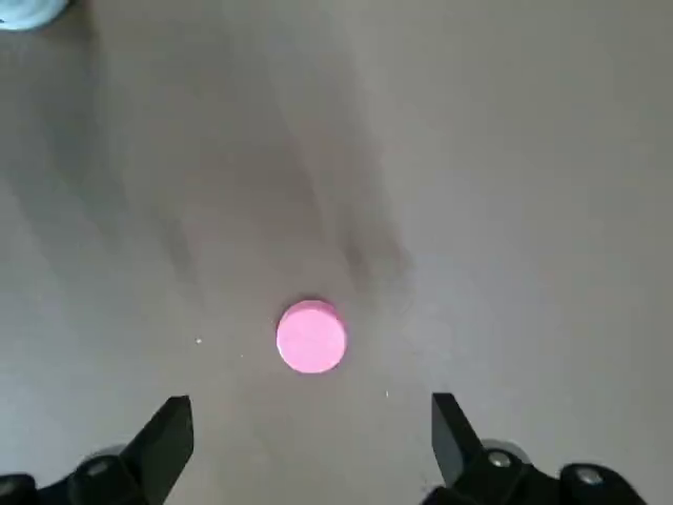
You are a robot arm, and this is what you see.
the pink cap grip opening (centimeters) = 3.9
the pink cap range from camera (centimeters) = 22.4
